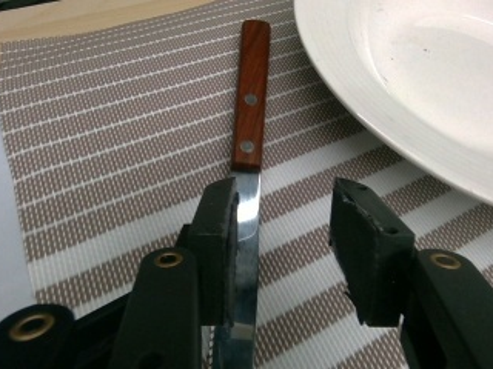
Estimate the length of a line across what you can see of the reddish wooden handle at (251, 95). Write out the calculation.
True span ≈ 1.2 cm
Endpoints: (238, 94), (264, 96)
Span in pixels = √((264 − 238)² + (96 − 94)²) = 26 px
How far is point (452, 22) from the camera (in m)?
0.20
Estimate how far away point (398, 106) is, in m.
0.13
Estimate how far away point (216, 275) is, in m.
0.07
